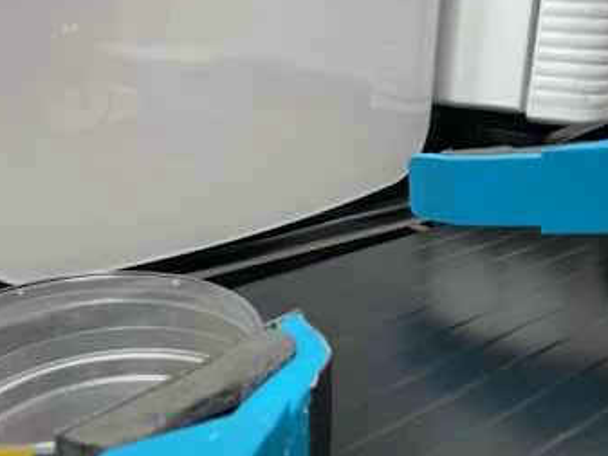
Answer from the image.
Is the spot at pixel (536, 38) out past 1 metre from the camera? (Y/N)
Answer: N.
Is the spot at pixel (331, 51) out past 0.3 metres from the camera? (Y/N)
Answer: Y.
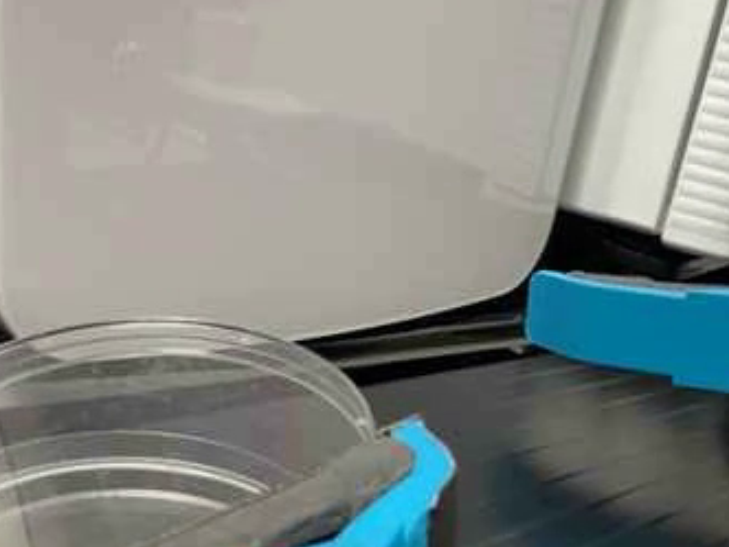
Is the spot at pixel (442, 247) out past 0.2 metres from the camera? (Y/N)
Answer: Y.
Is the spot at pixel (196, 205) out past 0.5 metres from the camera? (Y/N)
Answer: N.
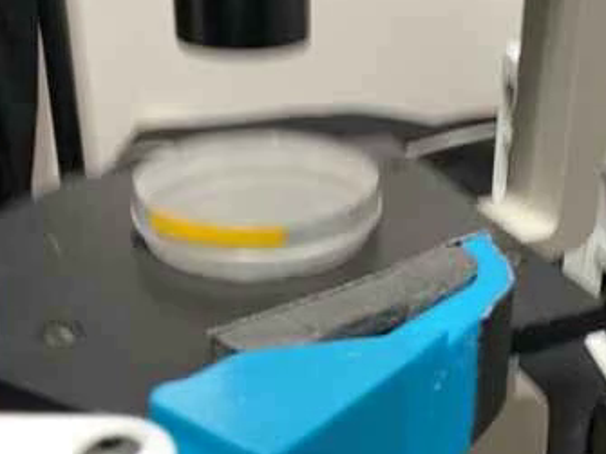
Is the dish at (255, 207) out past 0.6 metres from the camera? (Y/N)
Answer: N.
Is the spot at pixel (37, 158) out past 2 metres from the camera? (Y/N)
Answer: N.
